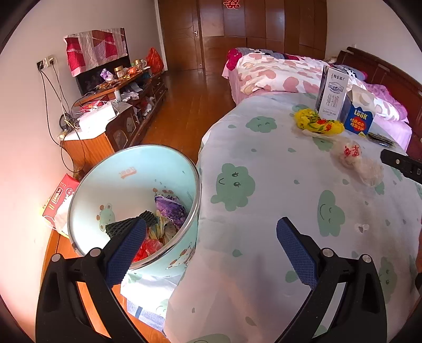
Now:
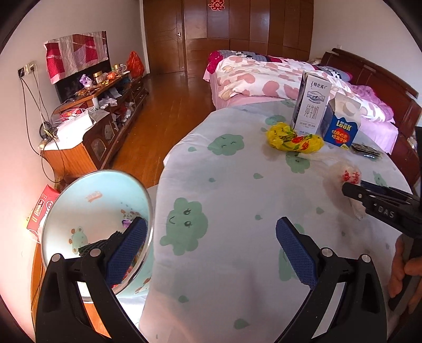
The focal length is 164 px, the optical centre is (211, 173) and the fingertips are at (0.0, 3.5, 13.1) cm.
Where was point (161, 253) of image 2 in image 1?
[213, 211]
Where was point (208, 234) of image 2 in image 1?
[256, 192]
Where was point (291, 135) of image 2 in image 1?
[316, 118]
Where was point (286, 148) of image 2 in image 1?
[312, 129]
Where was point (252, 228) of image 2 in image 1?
[293, 190]
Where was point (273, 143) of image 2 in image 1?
[302, 122]
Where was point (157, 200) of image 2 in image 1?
[203, 166]
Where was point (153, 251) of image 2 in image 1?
[201, 213]
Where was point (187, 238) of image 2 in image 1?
[238, 196]
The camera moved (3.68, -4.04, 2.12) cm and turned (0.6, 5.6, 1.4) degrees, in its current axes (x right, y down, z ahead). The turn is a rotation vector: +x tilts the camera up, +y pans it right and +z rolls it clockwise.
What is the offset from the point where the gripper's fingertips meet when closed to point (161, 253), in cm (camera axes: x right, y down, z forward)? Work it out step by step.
Match in image 1: (213, 211)
Lens distortion: too large to triangulate
Estimated depth ≈ 14.5 cm
Right of the camera ≈ -5.0 cm
Down from the camera ≈ 8.1 cm
Offset = (right, down, depth) − fingertips = (-5.0, 8.1, 14.5) − (0.0, 3.5, 13.1) = (-5.0, 4.6, 1.4) cm
Between the fingers? no
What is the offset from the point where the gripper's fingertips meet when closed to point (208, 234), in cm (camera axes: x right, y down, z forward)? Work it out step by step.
Match in image 1: (256, 192)
Lens distortion: small
Without the rotation = (256, 192) rotated by (-0.6, -5.6, -1.4) degrees = (240, 192)
Parallax in y = 192 − 234 = -42 px
Pixels from centre = 192 − 173 = 19 px
Depth = (focal length × move down − pixels from centre × move ahead) / parallax = (164 × (-4.04) − 19 × 2.12) / (-42) = (-662.56 − 40.28) / (-42) = -702.84 / (-42) = 16.7 cm
Right of the camera ≈ -0.3 cm
Down from the camera ≈ 6.5 cm
Offset = (right, down, depth) − fingertips = (-0.3, 6.5, 16.7) − (0.0, 3.5, 13.1) = (-0.3, 3.0, 3.6) cm
Between the fingers? no
